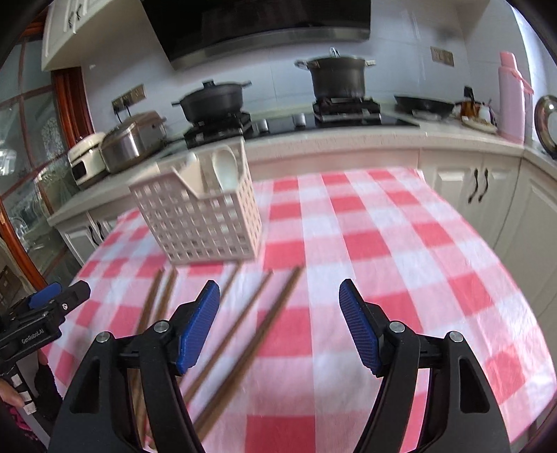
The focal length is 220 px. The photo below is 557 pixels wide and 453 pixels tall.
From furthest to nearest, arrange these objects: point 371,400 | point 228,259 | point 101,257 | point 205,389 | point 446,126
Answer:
point 446,126 → point 101,257 → point 228,259 → point 205,389 → point 371,400

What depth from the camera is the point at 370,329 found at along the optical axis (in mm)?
72

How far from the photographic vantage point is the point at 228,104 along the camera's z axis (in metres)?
0.630

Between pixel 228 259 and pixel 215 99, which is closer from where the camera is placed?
pixel 228 259

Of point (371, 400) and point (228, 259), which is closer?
point (371, 400)

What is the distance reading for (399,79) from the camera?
0.783 metres

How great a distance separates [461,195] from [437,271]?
1.791 ft

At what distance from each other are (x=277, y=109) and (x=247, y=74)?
0.770 feet

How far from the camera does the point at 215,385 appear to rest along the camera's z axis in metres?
0.152

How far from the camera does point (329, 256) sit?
0.271 meters

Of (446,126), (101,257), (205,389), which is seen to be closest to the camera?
(205,389)

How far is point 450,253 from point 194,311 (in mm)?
305

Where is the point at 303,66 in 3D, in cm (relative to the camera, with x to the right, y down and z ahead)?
(8.9, -57.4, 61.5)

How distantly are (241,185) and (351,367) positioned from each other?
22.0 centimetres

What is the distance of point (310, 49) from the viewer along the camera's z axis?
2.459 feet

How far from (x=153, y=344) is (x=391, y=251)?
0.901 feet

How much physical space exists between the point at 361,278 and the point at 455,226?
0.200 m

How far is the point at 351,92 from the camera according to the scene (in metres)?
0.573

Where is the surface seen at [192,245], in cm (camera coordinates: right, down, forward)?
(-11.6, 2.6, 27.7)

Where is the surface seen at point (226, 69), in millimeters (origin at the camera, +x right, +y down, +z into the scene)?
(-247, -747, 812)

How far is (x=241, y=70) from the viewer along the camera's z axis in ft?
2.677

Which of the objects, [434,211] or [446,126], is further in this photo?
[446,126]

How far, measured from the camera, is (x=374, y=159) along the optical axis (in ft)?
1.557
